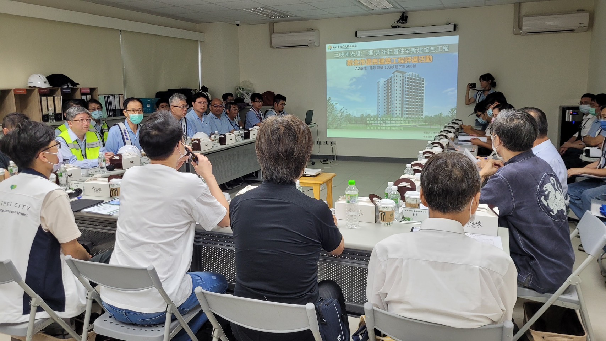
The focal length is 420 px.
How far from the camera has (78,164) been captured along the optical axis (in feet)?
12.1

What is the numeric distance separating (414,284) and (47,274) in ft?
5.18

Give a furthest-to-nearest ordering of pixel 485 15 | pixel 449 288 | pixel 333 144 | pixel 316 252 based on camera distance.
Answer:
1. pixel 333 144
2. pixel 485 15
3. pixel 316 252
4. pixel 449 288

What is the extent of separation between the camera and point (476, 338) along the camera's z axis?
1174 mm

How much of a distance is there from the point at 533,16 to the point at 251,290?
7239 millimetres

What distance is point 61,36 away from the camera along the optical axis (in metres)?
5.96

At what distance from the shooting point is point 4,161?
334 centimetres

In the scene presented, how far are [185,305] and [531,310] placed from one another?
1.72 m

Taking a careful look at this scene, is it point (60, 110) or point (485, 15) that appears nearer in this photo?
point (60, 110)

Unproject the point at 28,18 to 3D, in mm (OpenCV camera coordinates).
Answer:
(-3600, -1993, 5531)

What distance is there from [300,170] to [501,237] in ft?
3.33

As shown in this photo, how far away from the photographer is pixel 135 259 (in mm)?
1732

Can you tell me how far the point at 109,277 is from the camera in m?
1.63

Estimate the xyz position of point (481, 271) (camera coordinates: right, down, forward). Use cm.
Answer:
(50, 28, 118)

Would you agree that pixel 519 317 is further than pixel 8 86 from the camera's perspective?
No

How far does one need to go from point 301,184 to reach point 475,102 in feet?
15.4

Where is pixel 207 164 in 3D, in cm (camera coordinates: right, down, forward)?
(-50, -3, 220)

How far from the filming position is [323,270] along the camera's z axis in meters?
2.46

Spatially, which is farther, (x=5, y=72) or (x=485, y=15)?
(x=485, y=15)

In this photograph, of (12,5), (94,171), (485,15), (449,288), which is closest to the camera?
(449,288)

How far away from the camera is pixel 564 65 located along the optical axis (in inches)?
276

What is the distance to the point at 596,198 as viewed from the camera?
3.43 m

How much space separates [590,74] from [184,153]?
7.06 metres
